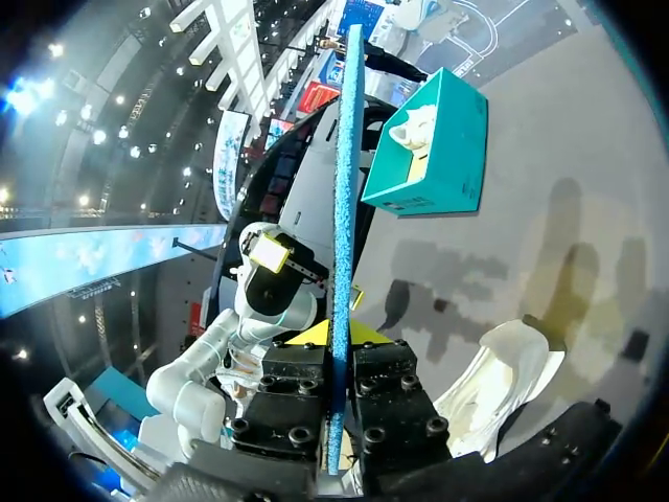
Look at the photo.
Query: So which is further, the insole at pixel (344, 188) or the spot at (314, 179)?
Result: the spot at (314, 179)
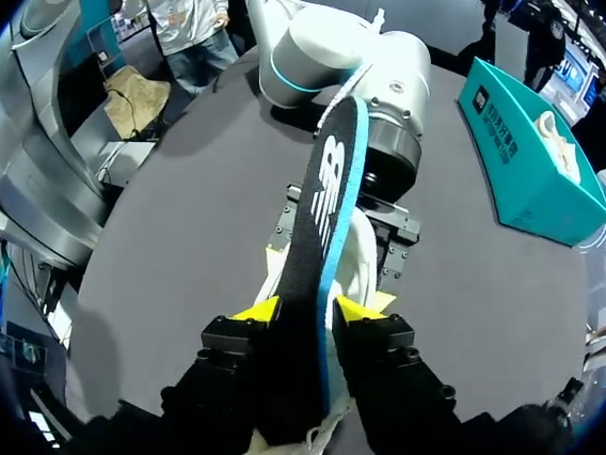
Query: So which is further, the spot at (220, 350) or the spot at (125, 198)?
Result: the spot at (125, 198)
